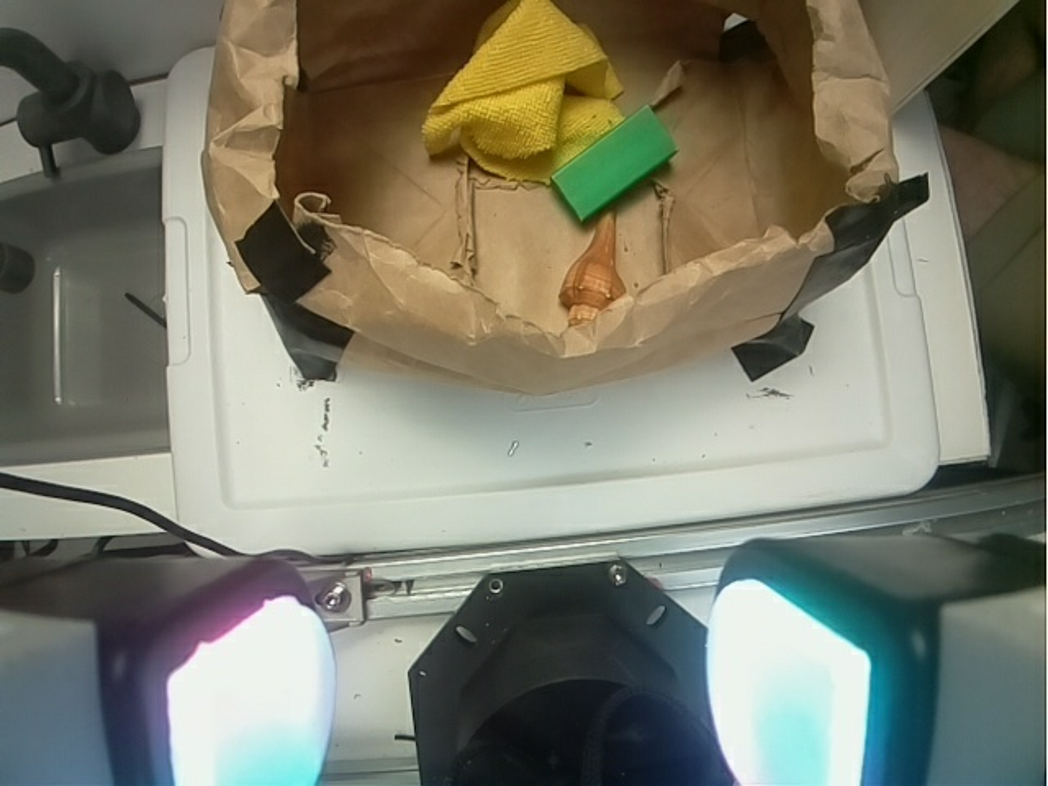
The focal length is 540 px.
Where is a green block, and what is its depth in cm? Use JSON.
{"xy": [613, 162], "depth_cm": 27.4}
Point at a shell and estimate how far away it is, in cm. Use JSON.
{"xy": [593, 272], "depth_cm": 26.5}
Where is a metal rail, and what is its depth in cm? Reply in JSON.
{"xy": [655, 549], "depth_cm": 27.5}
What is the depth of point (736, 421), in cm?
28.0
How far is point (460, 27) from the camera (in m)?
0.28
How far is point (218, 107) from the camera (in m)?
0.19
